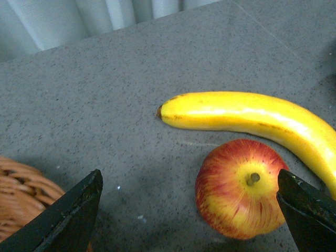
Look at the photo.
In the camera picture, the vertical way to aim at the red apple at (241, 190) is down.
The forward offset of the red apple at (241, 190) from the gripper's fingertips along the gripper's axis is 0.018 metres.
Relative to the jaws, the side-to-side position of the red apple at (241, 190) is 0.038 metres right.
